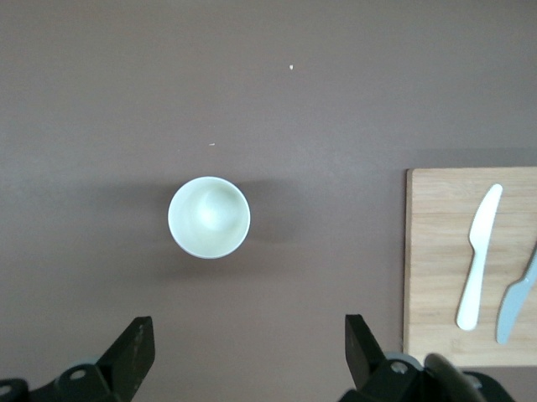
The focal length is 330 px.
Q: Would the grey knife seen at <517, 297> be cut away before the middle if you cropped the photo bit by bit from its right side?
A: Yes
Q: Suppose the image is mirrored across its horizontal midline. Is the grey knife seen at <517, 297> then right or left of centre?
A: Right
